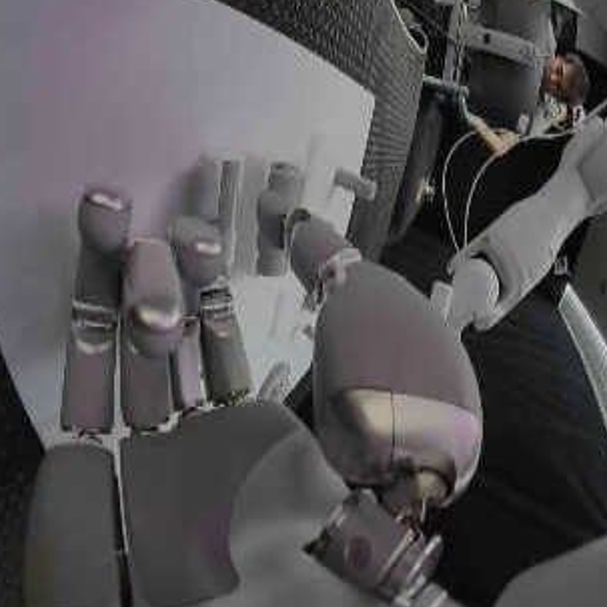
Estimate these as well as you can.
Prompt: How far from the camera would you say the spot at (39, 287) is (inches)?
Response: 3

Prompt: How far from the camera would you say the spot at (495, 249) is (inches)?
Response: 15

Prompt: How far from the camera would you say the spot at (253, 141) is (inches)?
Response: 6

